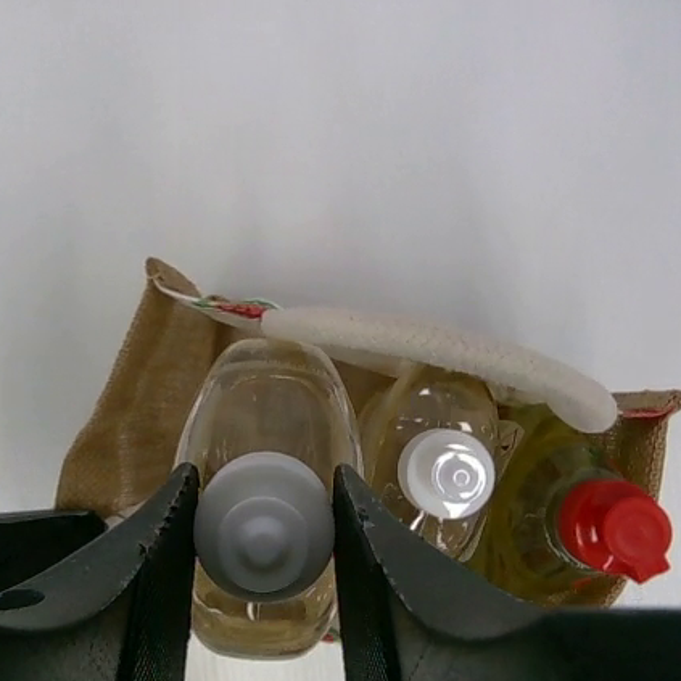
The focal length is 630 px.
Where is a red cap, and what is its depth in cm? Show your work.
Location: (612, 527)
Edge pixels: (605, 570), (631, 484)
Size in pixels = √((631 - 605)² + (570 - 484)²) = 90 px
True size ≈ 2.8 cm
Distance = focal length × true size / size in pixels = 630 × 2.8 / 90 = 19.6 cm
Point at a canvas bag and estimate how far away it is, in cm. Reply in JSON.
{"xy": [118, 461], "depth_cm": 27.8}
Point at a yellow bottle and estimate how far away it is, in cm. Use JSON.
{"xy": [430, 437], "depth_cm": 22.8}
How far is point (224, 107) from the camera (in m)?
0.415
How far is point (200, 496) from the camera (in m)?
0.136
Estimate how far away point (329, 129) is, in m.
0.412
